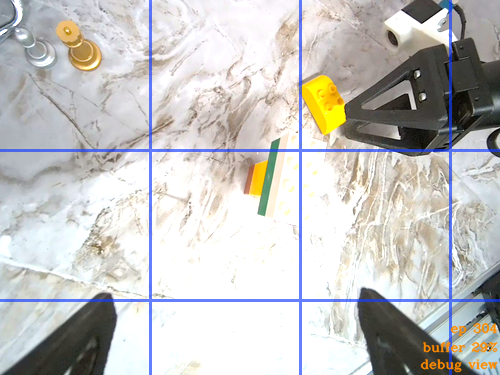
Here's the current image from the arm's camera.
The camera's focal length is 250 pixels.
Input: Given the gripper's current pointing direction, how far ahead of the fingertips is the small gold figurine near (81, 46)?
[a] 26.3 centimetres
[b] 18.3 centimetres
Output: b
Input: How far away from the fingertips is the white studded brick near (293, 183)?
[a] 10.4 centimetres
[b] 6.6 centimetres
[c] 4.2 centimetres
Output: a
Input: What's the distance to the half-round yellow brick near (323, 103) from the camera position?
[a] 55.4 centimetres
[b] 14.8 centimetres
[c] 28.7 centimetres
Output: c
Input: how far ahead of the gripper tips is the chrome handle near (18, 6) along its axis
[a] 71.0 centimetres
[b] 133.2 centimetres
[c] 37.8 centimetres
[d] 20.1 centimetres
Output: d
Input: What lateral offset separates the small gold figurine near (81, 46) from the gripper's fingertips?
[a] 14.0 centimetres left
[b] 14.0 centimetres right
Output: a
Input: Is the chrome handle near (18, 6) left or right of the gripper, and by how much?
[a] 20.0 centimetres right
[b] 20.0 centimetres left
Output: b
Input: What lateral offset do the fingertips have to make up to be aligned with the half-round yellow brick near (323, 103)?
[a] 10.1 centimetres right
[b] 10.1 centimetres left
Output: a
